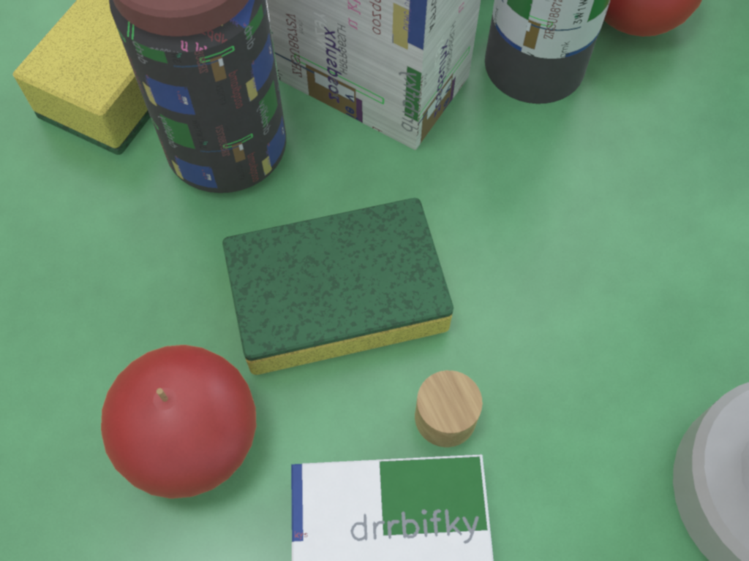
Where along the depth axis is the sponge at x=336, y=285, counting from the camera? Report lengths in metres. 0.425 m
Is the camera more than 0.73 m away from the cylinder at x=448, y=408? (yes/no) no
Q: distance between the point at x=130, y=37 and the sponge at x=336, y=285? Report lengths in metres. 0.147 m
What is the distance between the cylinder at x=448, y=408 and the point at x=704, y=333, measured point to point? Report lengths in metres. 0.145 m
